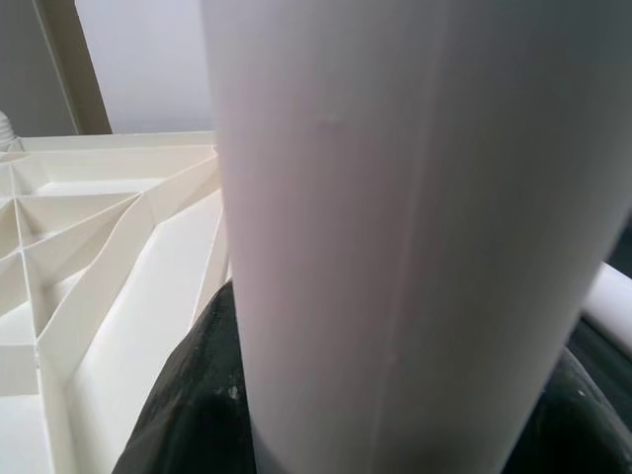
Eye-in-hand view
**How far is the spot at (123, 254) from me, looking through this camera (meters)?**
0.266 meters

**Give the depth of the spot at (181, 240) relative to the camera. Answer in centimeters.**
29.3 centimeters

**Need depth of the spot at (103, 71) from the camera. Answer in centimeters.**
42.9 centimeters

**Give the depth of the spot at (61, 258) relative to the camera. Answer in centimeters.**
25.3 centimeters

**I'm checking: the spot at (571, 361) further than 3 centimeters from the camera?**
Yep

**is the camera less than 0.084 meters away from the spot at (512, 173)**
Yep

